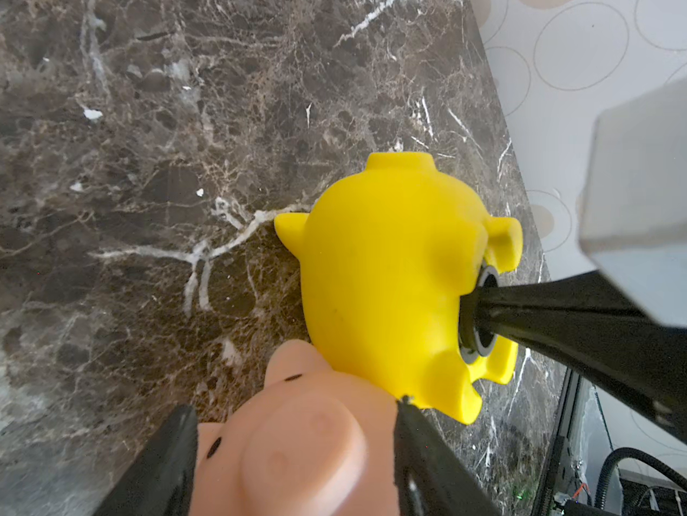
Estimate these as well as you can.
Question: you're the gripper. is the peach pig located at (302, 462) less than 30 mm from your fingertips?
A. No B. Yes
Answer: B

